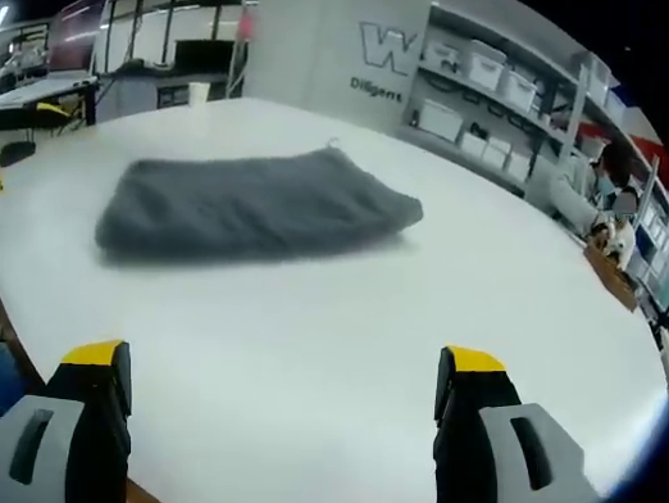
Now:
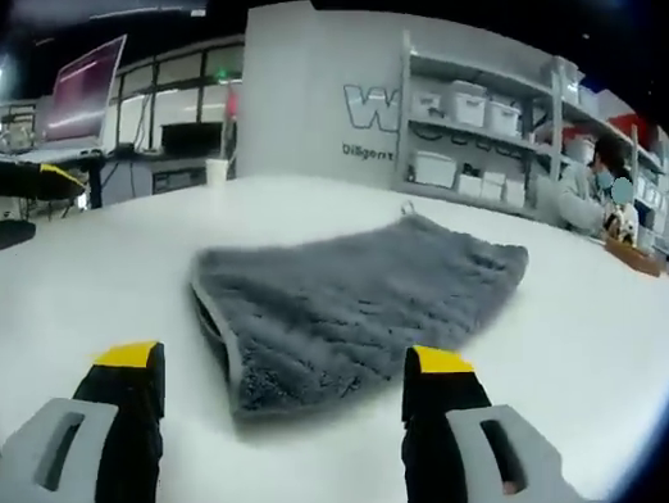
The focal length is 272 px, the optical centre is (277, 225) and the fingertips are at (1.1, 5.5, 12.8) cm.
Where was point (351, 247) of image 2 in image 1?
[256, 168]
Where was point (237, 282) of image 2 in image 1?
[142, 185]
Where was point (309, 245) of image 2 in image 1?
[219, 162]
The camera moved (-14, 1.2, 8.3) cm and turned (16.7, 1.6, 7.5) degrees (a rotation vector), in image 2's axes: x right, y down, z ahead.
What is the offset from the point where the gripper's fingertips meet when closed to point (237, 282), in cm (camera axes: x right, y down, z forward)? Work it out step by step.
In image 1: (142, 185)
Lens distortion: too large to triangulate
Depth by eye ≈ 20.7 cm
Right of the camera ≈ -3.1 cm
Down from the camera ≈ 4.5 cm
From the fingertips = (right, down, depth) - fingertips = (-3.1, 4.5, 20.7) - (1.1, 5.5, 12.8) = (-4.2, -1.0, 7.9) cm
Between the fingers? no
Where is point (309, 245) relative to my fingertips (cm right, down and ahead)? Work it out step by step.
In image 1: (219, 162)
Lens distortion: small
Corrected for the turn = (219, 162) rotated by (-16.7, -1.6, -7.5) degrees = (210, 250)
Disparity in x = 210 - 309 = -99 px
Pixels from centre = 210 - 277 = -67 px
Depth = (focal length * move right - pixels from centre * move ahead) / disparity = (272 * (-14) - (-67) * 8.3) / (-99) = (-3808 - (-556.1)) / (-99) = -3251.9 / (-99) = 32.8 cm
Right of the camera = (x - centre x) * depth / focal length = (309 - 277) * 32.8 / 272 = 3.9 cm
Down from the camera = (y - centre y) * depth / focal length = (245 - 225) * 32.8 / 272 = 2.4 cm
From the fingertips = (right, down, depth) - fingertips = (3.9, 2.4, 32.8) - (1.1, 5.5, 12.8) = (2.8, -3.1, 20.0) cm
Between the fingers? no
